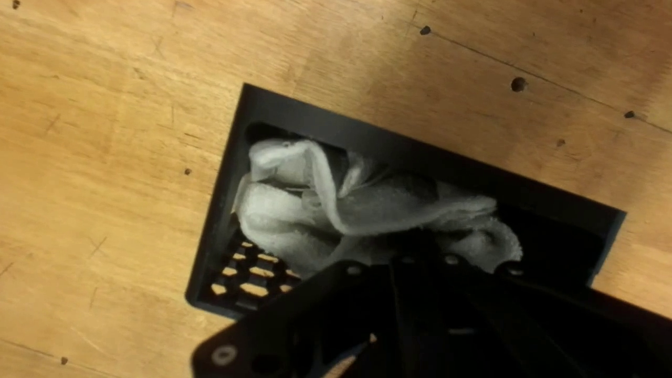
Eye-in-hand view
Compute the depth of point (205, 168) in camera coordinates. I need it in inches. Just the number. 10.1
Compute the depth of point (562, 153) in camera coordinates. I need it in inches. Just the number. 10.1
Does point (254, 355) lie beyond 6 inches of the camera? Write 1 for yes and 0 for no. 0
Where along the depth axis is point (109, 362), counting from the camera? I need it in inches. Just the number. 11.2
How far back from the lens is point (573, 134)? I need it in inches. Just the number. 10.0
